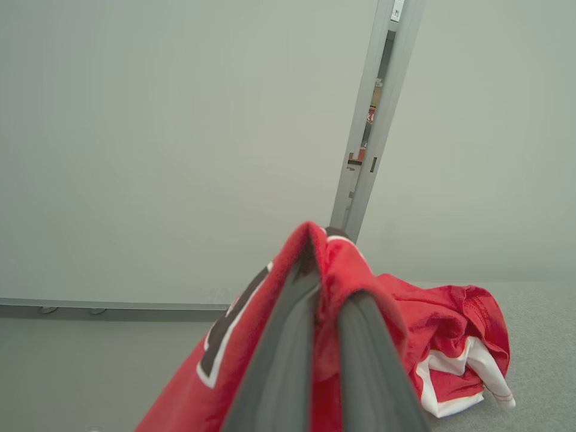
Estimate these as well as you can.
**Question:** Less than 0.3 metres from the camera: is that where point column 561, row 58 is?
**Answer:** no

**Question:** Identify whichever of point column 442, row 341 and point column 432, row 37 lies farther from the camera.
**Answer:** point column 432, row 37

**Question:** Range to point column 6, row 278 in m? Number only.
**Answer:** 0.682

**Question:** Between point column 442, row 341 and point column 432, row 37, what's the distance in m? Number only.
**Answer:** 0.564

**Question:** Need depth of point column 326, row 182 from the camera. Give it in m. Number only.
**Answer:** 0.661

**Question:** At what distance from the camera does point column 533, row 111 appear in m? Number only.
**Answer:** 0.625

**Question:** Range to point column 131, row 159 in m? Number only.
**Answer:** 0.598

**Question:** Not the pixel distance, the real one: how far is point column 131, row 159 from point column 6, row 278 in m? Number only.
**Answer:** 0.413

